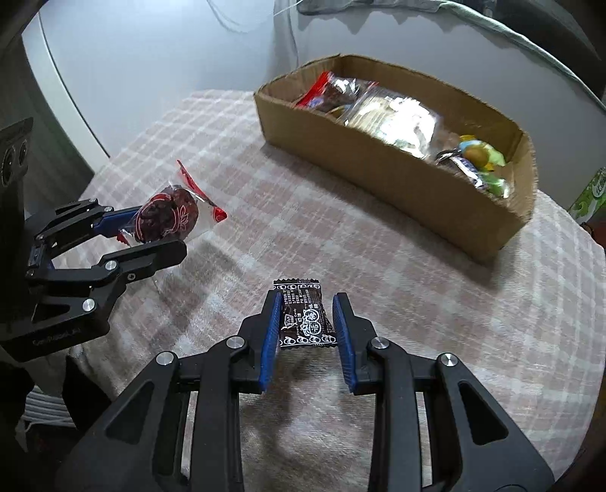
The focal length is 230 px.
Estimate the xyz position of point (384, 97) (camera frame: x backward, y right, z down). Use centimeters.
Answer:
(-19.7, 8.2, -14.4)

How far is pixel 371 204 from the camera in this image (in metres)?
0.186

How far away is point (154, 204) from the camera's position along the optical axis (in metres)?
0.118

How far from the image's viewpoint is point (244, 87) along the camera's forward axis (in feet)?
1.737

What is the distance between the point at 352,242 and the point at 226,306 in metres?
0.102

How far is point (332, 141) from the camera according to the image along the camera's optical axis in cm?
16.9

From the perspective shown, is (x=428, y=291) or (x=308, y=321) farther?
(x=428, y=291)

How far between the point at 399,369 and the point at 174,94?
54.7 cm

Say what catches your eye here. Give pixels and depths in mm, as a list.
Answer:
- checked tablecloth [341,246]: 170 mm
- cardboard box [379,167]: 156 mm
- small black candy wrapper [305,320]: 112 mm

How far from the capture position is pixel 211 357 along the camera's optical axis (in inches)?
2.67

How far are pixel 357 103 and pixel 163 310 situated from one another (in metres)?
0.256

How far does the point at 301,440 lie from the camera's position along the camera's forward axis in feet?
0.335

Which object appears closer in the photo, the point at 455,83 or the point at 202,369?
the point at 202,369

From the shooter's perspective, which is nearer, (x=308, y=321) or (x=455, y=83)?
(x=308, y=321)

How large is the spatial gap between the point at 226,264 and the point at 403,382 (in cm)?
14.5

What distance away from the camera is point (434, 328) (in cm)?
13.1

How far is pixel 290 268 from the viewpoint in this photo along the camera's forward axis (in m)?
0.164

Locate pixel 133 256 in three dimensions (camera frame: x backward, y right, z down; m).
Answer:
(-0.104, -0.095, 0.009)
